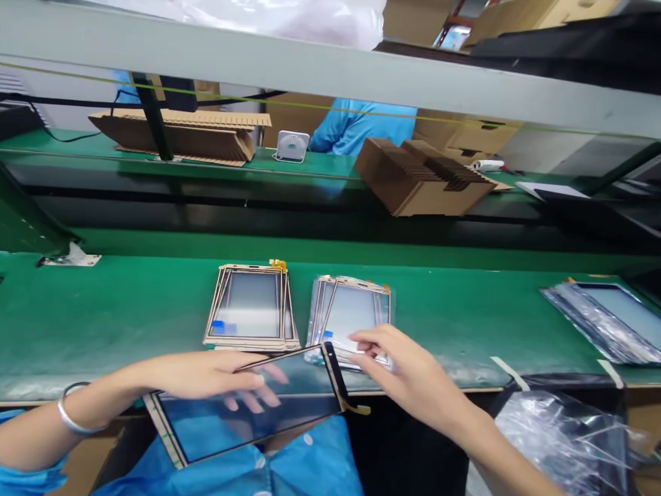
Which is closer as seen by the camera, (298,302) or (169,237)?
(298,302)

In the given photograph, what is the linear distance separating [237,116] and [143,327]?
1054 mm

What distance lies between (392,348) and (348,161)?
1443mm

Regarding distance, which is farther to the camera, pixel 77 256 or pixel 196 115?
pixel 196 115

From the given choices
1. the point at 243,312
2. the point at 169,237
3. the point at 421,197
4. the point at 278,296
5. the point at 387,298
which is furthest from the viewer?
the point at 421,197

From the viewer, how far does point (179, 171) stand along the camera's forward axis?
3.240 feet

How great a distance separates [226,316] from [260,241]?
37.0 cm

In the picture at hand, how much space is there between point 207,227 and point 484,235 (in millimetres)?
1443

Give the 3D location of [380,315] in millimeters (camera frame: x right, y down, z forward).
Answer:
(93, 175, 488)

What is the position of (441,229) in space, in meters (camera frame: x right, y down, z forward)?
(0.537, -0.118, 1.342)

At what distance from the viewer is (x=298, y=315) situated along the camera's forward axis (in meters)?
0.459

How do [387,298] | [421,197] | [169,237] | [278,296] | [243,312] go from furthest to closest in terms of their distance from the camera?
[421,197] → [169,237] → [387,298] → [278,296] → [243,312]

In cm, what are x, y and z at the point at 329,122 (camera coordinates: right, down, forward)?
(-1.6, -88.2, 131.9)

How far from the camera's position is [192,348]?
0.344 meters

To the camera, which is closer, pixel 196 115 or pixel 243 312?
pixel 243 312

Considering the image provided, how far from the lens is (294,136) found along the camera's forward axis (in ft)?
3.358

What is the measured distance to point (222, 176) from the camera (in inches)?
43.63

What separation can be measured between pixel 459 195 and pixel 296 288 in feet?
2.320

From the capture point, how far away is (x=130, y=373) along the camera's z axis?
18.3 cm

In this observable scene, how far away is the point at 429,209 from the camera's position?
90.4 cm

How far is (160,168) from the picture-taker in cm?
93.5

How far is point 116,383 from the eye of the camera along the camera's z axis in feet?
0.573

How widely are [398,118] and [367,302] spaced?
130.9 cm
